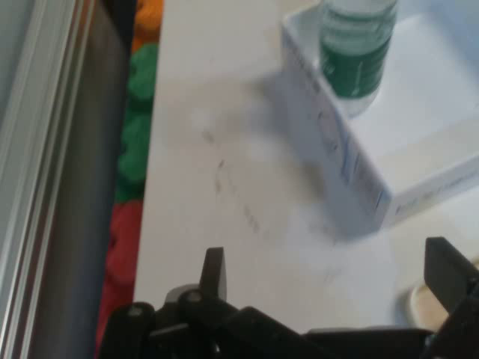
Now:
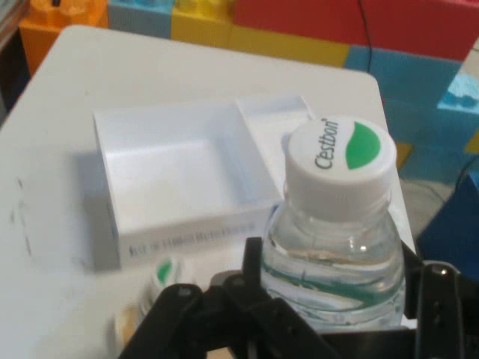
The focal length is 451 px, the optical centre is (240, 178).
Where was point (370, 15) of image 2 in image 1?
out of view
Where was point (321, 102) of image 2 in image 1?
out of view
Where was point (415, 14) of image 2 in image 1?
out of view
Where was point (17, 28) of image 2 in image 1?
out of view
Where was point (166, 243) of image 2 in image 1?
[443, 188]
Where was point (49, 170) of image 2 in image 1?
[234, 113]
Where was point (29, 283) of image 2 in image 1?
[271, 265]
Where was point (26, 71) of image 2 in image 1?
out of view
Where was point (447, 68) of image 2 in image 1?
out of view
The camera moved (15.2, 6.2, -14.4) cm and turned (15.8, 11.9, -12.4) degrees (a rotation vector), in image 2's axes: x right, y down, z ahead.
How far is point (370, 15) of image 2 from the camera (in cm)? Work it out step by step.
In image 1: out of view, so can't triangulate
Depth ≈ 105.9 cm
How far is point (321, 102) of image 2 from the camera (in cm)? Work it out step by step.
In image 1: out of view, so can't triangulate
Depth ≈ 80.6 cm
